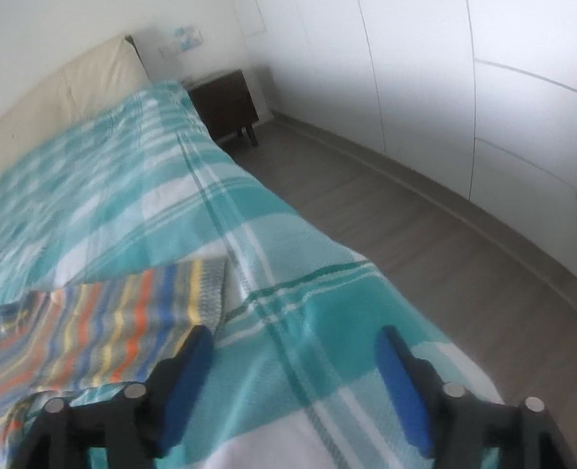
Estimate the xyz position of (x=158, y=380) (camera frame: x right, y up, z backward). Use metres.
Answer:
(-0.041, -0.044, -0.078)

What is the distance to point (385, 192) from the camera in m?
1.087

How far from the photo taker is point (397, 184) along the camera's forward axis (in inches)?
43.27

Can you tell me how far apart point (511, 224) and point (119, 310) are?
2.975ft

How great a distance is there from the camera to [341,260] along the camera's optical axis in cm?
23.6

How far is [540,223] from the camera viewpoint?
0.568 m

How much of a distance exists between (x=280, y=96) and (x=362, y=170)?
76.9 cm

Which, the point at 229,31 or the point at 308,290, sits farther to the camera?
the point at 229,31

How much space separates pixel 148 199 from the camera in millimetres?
380

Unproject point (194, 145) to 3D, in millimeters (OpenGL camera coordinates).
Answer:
(-174, 167, -520)

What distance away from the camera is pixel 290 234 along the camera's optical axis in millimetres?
259

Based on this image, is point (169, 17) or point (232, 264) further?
point (169, 17)

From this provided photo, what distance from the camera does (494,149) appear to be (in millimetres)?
618

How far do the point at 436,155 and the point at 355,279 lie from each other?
2.635ft

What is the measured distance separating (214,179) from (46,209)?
0.685m

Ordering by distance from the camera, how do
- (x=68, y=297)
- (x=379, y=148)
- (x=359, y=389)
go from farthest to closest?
(x=379, y=148), (x=68, y=297), (x=359, y=389)

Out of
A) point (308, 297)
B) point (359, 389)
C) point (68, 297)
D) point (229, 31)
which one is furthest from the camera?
point (229, 31)

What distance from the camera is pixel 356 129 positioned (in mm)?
1174

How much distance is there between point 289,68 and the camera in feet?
4.425

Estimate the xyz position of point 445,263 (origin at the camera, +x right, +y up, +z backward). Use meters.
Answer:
(0.458, -0.078, -0.782)

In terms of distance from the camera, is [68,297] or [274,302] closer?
[274,302]

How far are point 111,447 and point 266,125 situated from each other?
2.059 meters

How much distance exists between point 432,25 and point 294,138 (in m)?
1.120
